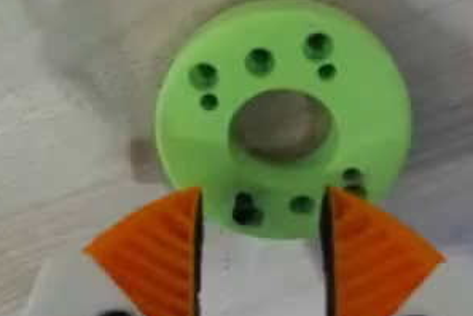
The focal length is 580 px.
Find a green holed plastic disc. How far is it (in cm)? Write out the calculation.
Pixel: (282, 43)
Edge pixels: (171, 179), (389, 54)
Apparent size = √((389 - 171)² + (179 - 54)²) = 251 px
Real size ≈ 8.6 cm
Depth = focal length · real size / apparent size = 580 · 8.6 / 251 = 19.9 cm
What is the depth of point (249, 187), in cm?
20.9
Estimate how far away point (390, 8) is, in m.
0.195
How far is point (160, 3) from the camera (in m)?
0.198
